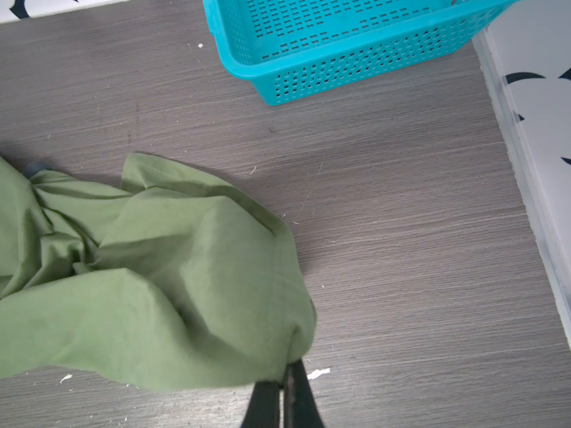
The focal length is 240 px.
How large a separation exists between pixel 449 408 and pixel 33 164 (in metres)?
0.622

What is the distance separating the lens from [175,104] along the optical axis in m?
0.355

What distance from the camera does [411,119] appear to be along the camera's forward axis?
0.318m

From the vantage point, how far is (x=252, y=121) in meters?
0.338

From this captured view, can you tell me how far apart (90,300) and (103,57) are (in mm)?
361

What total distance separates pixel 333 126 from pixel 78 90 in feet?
1.320

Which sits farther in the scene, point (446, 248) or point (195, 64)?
point (195, 64)

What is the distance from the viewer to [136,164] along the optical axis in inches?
12.98

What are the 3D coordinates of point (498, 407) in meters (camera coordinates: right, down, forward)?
(0.225, 0.191, 0.252)

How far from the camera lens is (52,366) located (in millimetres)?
303

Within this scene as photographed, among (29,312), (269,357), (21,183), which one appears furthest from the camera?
(21,183)

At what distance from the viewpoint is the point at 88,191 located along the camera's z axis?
0.321 meters

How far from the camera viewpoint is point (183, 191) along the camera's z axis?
1.044ft

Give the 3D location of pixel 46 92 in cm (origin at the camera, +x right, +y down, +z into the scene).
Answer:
(-38.3, -18.4, 38.3)

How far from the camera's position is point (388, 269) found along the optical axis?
286mm

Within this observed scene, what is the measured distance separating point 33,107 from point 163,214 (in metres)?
0.314

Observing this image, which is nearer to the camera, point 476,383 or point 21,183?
point 476,383

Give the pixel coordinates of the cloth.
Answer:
(120, 277)

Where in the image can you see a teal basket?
[324,44]
